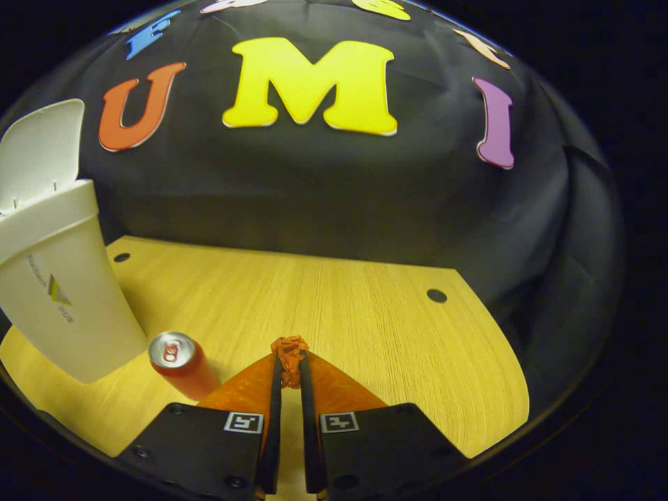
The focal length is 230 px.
Seen from the camera, the spot at pixel (x=448, y=139) lies at a depth of 388 millimetres.
The z-distance from the camera to the spot at pixel (x=479, y=313) is 401 millimetres.
Comparing the spot at pixel (x=248, y=352) and the spot at pixel (x=440, y=307), the more distant object is the spot at pixel (x=440, y=307).
The range from the camera to the spot at pixel (x=202, y=107) is 329 millimetres.
The spot at pixel (x=378, y=214) appears at a camera distance of 488 millimetres.
